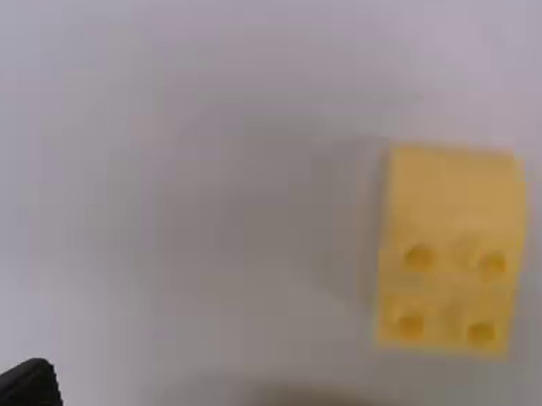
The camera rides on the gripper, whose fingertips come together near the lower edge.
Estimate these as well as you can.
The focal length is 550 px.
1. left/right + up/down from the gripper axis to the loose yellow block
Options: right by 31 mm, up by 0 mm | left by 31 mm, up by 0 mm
right by 31 mm, up by 0 mm
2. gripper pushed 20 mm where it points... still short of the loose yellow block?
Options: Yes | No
Yes
